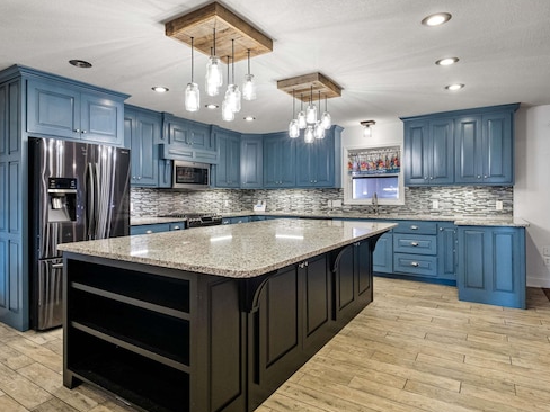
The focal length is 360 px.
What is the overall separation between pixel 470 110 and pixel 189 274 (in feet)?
14.9

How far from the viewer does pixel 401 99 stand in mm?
4255

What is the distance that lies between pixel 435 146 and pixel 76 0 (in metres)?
4.54

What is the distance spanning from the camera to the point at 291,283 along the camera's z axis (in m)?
2.35

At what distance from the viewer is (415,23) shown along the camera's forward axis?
7.66 feet

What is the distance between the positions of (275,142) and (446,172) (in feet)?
9.31

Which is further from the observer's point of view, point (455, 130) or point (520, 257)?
point (455, 130)

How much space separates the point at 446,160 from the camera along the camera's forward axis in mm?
4931

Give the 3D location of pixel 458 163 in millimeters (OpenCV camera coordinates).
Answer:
(2464, -572, 4849)

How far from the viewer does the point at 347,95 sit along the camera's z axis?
406cm

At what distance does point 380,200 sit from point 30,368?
495 cm

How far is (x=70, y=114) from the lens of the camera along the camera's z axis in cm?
348

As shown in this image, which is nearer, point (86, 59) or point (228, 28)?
point (228, 28)

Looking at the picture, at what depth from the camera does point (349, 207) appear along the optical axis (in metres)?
6.09

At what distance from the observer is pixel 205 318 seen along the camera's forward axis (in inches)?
65.1

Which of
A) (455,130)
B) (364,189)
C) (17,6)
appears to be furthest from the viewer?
(364,189)

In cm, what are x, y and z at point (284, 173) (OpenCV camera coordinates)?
(17, -57, 630)

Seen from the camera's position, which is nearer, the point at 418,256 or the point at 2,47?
the point at 2,47

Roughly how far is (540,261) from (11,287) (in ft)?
19.9

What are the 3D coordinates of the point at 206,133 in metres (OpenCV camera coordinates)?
(-1.09, -1.16, 5.66)

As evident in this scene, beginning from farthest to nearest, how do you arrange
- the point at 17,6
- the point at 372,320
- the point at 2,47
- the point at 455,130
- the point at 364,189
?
the point at 364,189 > the point at 455,130 > the point at 372,320 > the point at 2,47 > the point at 17,6

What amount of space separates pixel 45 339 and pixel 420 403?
9.65ft

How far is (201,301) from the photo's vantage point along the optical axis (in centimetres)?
164
